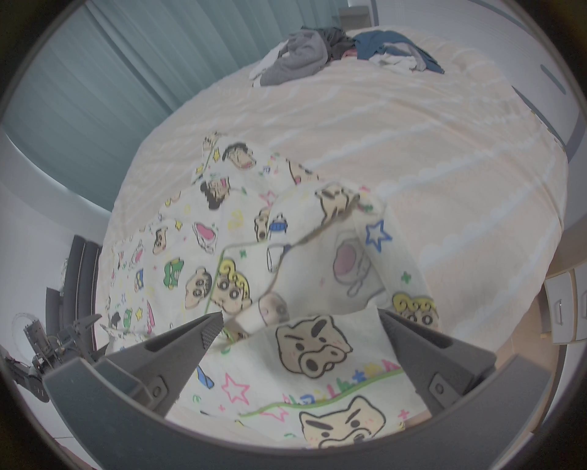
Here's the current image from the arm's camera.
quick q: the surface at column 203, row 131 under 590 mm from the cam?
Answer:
yes
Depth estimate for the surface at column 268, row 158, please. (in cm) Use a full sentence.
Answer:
From where the picture was taken, the surface at column 268, row 158 is about 18.9 cm away.
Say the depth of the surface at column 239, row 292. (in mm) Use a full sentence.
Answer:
The camera sees the surface at column 239, row 292 at a depth of 136 mm.
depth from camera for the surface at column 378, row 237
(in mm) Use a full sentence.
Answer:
The distance from the camera to the surface at column 378, row 237 is 123 mm.
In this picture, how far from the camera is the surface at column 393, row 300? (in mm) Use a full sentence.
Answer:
Along the camera's viewing axis, the surface at column 393, row 300 is 110 mm out.
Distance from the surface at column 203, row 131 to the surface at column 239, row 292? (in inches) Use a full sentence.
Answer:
Measured in 3D, the distance from the surface at column 239, row 292 to the surface at column 203, row 131 is 17.3 in.
